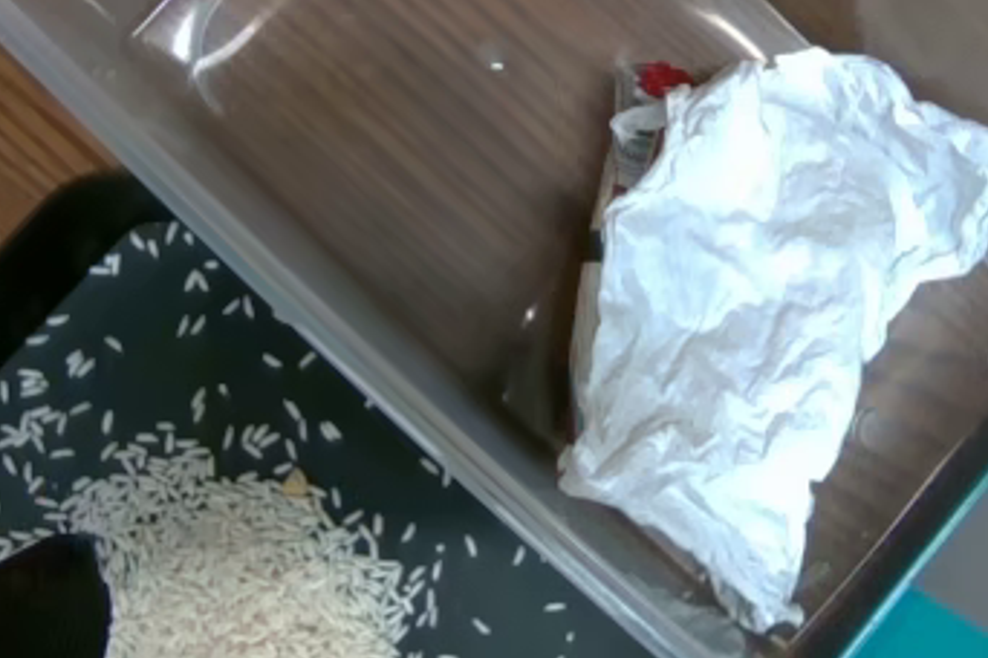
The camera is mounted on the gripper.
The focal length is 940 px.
> I need to line up with the white tissue near (827, 194). How far sideways?
8.0 cm right
> fingertips to the white tissue near (827, 194), forward component along the approach axis only?
about 18.6 cm
